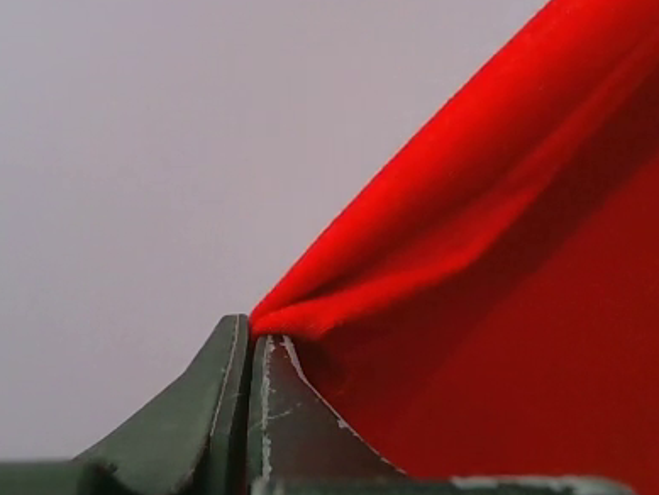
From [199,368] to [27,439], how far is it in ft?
1.538

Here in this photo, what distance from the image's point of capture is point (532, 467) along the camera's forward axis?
7.32 inches

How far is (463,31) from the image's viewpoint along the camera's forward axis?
0.508 meters

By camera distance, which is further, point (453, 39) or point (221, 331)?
point (453, 39)

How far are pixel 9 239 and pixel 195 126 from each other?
0.485 feet

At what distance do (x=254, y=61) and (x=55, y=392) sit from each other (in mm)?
292

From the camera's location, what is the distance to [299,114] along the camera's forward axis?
0.481 meters

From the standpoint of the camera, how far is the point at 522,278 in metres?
0.169

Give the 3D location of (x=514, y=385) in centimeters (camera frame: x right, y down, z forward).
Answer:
(4.8, 3.6, 17.8)

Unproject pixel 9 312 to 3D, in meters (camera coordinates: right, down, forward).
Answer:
(-0.227, 0.046, 0.454)

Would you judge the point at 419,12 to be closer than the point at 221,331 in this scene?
No

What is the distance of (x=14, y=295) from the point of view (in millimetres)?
451

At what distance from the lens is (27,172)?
421mm

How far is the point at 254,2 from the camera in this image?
43.3cm

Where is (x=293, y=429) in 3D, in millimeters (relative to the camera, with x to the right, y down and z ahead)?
(-5, 24, 86)

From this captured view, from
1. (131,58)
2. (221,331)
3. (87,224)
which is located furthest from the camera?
(87,224)

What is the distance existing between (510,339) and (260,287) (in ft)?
1.224

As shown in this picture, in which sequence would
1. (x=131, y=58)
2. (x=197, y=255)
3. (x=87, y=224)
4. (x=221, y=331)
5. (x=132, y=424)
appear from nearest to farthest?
(x=132, y=424) → (x=221, y=331) → (x=131, y=58) → (x=87, y=224) → (x=197, y=255)

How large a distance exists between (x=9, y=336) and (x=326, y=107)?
28.3 cm

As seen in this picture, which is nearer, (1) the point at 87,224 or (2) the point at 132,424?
(2) the point at 132,424

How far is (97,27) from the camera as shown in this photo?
1.314 ft

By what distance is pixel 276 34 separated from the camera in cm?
44.9

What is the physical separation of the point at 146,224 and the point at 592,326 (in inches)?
14.06
